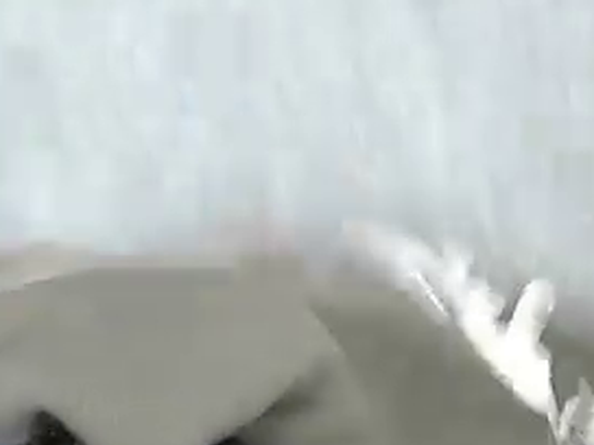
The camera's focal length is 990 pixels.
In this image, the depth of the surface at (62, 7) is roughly 0.30m.
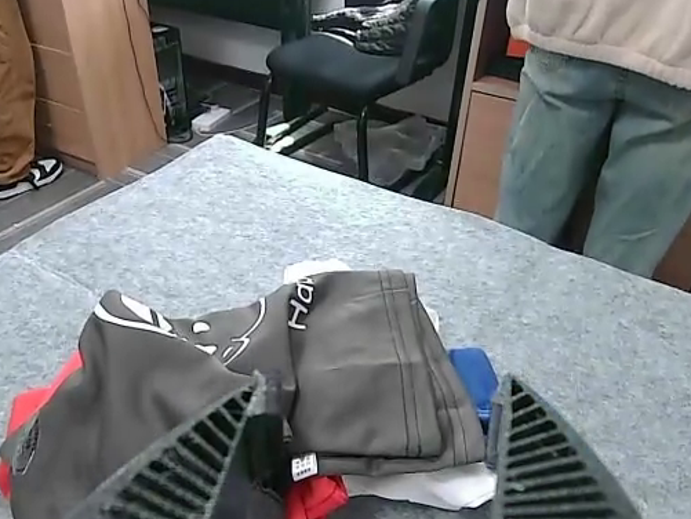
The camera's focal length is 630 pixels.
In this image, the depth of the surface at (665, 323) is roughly 0.53m.
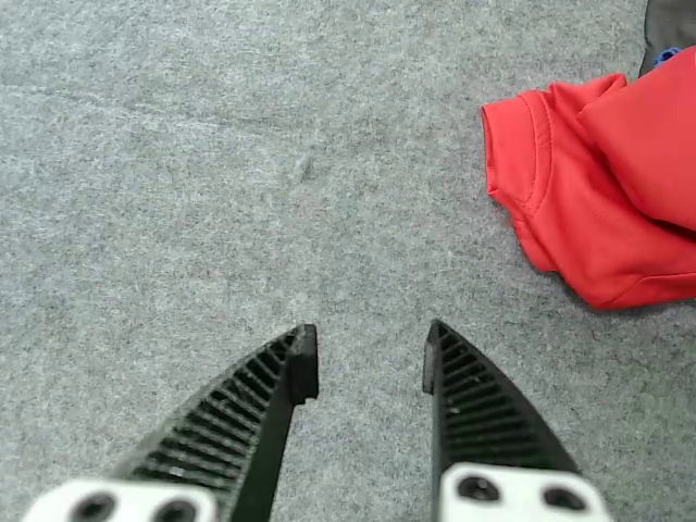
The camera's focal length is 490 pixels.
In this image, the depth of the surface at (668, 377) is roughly 0.25m.
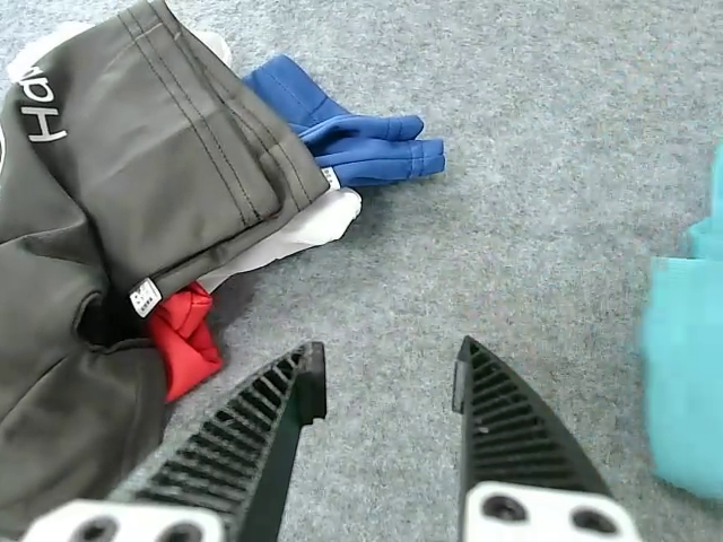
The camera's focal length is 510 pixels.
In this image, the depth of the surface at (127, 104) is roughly 0.25m.
